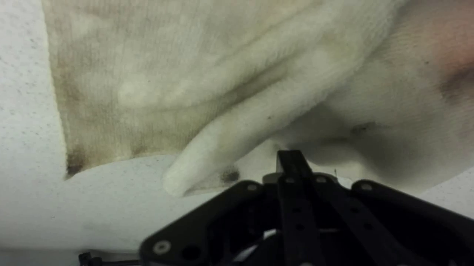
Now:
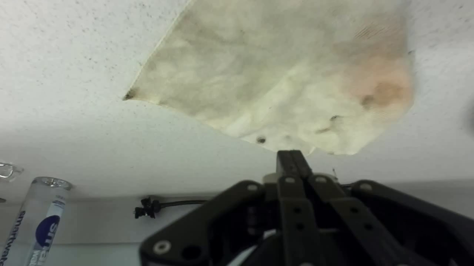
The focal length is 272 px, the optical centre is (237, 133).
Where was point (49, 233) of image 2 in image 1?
out of view
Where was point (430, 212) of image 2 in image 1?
on the gripper
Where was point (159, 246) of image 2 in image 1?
on the gripper
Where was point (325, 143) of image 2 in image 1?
hidden
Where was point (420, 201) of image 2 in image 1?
on the gripper
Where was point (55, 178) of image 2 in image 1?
out of view
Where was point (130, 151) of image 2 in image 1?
[44, 201]
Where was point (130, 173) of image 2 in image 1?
[56, 226]
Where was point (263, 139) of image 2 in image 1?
hidden
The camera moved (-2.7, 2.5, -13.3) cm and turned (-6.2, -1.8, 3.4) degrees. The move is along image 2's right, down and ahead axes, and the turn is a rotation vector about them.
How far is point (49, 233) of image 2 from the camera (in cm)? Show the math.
Same point in image 1: out of view, so can't triangulate
Depth ≈ 53.1 cm
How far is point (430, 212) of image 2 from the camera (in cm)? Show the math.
Same point in image 1: it moves with the camera, so can't triangulate
Depth ≈ 10.2 cm
